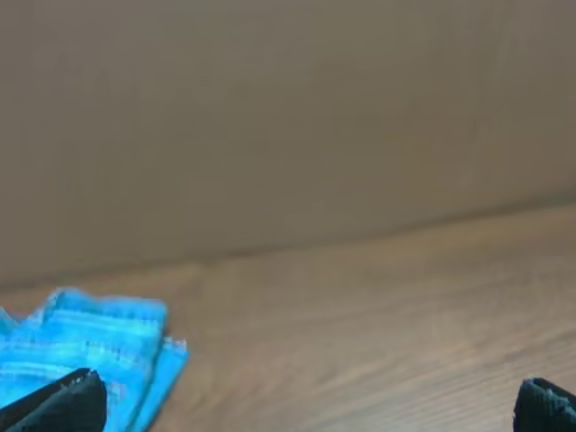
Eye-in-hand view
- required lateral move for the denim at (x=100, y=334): left
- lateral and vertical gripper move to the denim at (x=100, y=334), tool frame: 23 centimetres left, 23 centimetres down
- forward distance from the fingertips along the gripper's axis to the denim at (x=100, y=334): 31 centimetres
